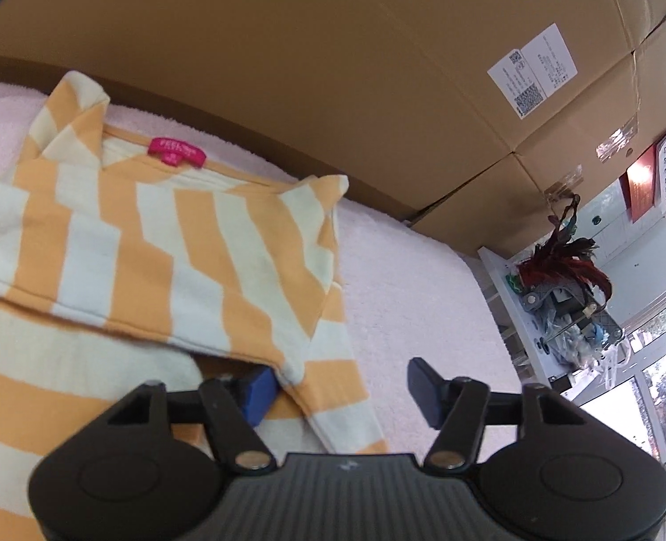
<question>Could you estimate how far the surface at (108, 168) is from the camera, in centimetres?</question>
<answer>Roughly 15.5 cm.</answer>
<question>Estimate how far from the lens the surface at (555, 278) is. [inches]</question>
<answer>Roughly 17.8 in.</answer>
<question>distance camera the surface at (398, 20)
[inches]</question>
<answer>It's roughly 7.5 in from the lens.</answer>
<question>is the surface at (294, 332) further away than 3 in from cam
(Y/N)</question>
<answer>Y</answer>
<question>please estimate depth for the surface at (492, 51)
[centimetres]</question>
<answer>It's roughly 21.3 cm from the lens.</answer>
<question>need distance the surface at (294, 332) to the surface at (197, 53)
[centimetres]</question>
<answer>They're about 21.0 cm apart.</answer>
